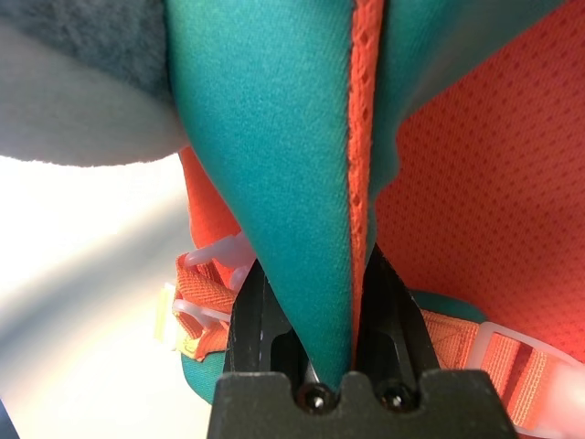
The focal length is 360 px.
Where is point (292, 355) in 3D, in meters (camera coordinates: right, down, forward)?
(0.001, 0.030, 0.079)

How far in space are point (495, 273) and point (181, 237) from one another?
0.253 meters

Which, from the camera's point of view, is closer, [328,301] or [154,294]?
[328,301]

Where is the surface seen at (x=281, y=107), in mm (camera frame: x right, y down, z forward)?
(-1, -17, 56)

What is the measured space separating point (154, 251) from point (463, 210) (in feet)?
0.859

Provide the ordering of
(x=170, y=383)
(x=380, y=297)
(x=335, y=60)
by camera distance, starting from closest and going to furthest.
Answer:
1. (x=335, y=60)
2. (x=380, y=297)
3. (x=170, y=383)

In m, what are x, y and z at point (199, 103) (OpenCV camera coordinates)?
(-0.015, -0.020, 0.062)

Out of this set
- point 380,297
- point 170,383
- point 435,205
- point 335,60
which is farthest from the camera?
point 170,383

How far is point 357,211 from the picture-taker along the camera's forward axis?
0.061 metres

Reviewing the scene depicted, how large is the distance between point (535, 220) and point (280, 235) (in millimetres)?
93

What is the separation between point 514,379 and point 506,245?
42mm

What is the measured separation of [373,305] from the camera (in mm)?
83

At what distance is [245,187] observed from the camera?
0.215 feet

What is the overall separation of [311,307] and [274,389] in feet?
0.055

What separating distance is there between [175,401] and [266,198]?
195 mm

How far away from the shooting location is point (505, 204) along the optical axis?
11.4cm

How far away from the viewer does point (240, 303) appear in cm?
8.8

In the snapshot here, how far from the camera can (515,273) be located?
122 mm

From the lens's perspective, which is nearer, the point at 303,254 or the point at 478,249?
the point at 303,254

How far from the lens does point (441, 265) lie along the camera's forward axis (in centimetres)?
13.0

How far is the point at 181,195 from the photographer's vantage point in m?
0.366

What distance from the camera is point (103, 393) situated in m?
0.226

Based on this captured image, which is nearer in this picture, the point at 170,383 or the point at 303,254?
the point at 303,254
